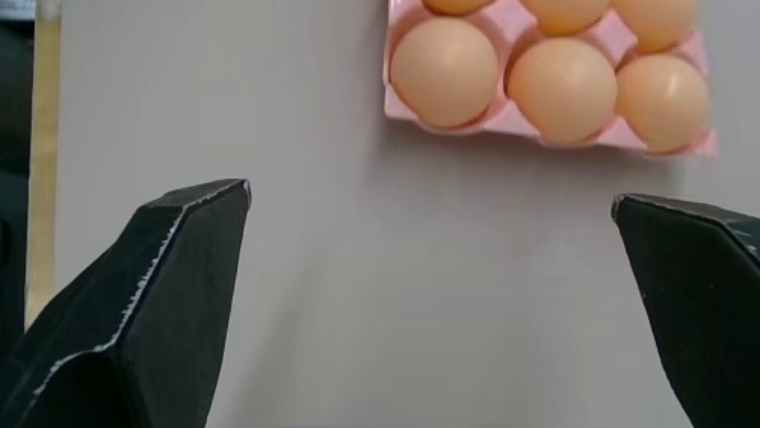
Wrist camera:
Please work out how wide the pale orange egg at pixel (x=664, y=96) is.
1.3 inches.

